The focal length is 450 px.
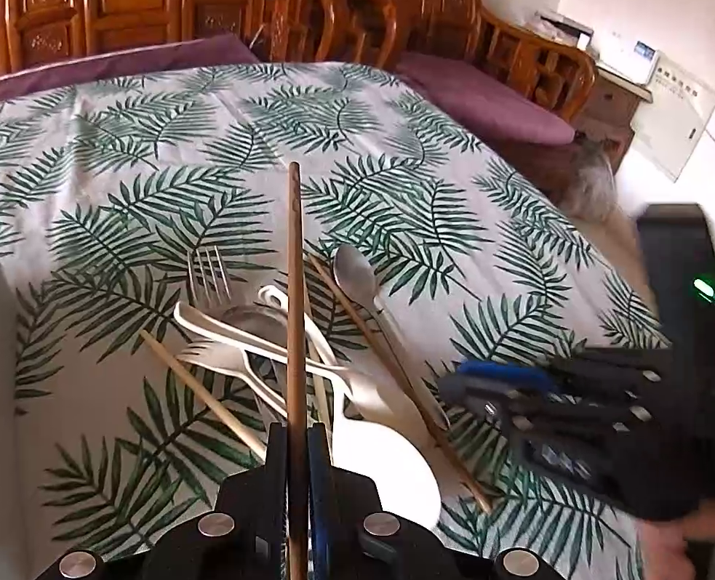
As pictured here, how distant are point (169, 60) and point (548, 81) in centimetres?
108.9

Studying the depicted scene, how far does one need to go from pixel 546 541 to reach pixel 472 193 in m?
0.343

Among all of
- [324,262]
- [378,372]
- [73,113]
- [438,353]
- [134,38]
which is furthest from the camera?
[134,38]

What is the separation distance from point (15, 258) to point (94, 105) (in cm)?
29.2

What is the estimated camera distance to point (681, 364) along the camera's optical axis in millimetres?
121

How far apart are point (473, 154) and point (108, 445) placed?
504 mm

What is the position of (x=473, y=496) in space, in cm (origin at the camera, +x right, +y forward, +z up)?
(6.6, 22.0, -11.0)

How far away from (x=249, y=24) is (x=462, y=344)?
1171 millimetres

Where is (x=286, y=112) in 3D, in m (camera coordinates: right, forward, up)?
(-0.081, 0.507, 0.216)

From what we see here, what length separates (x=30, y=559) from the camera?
136mm

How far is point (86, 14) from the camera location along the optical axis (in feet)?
2.817

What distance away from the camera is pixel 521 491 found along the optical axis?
0.227 meters

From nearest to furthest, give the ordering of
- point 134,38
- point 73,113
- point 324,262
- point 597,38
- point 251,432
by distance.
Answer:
1. point 251,432
2. point 324,262
3. point 73,113
4. point 134,38
5. point 597,38

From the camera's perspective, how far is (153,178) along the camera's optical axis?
35.7cm

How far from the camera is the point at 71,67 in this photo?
82.3 cm

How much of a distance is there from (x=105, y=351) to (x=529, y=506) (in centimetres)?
26.2

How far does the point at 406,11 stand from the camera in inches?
29.36

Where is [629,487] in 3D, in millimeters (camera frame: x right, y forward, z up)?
(98, 125, -65)

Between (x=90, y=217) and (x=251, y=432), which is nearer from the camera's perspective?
(x=251, y=432)

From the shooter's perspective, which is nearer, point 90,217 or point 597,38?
point 90,217

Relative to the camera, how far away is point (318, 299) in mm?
295

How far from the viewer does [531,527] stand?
0.211 metres

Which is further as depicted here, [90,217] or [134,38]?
[134,38]
